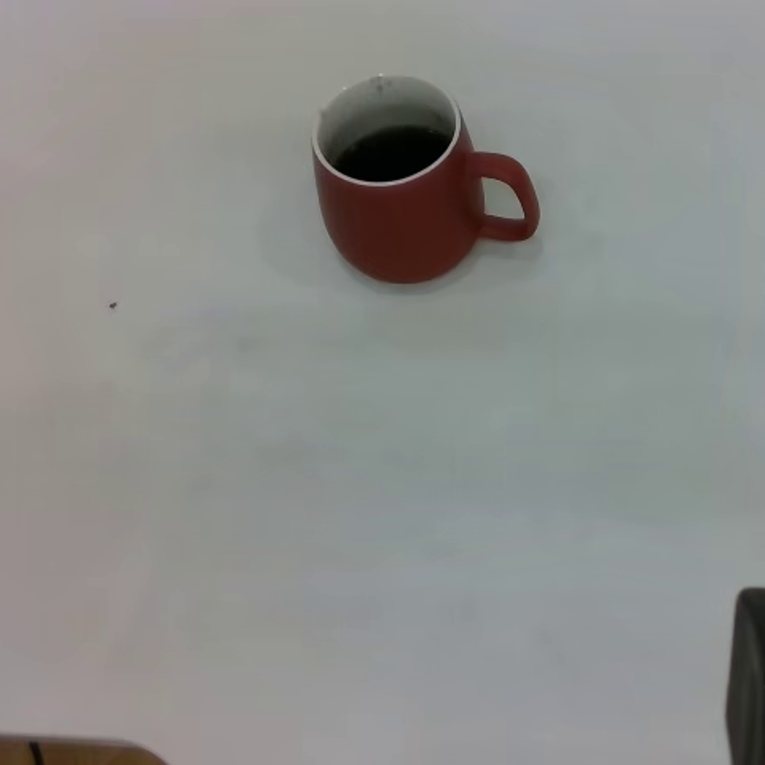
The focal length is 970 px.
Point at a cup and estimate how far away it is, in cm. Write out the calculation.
Pixel: (405, 230)
Edges: (373, 76), (454, 265)
Size in pixels = √((454 − 373)² + (265 − 76)²) = 206 px
Actual size ≈ 11.4 cm
Distance from the camera = focal length × actual size ÷ size in pixels = 970 × 11.4 ÷ 206 = 53.7 cm
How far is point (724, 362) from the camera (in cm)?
55.1
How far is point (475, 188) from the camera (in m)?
0.547
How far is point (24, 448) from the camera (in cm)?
53.3
